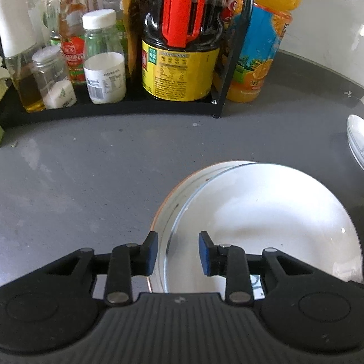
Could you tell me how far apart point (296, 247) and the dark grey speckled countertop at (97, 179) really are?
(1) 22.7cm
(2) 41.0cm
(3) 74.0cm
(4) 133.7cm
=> (1) 22.7cm
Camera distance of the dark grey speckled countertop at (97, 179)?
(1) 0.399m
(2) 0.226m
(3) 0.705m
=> (2) 0.226m
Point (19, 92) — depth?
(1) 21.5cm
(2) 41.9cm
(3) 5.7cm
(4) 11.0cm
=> (1) 21.5cm
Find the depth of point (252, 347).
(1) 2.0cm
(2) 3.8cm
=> (2) 3.8cm
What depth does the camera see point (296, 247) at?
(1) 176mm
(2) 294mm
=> (1) 176mm
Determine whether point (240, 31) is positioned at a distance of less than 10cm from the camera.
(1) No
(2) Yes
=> (1) No
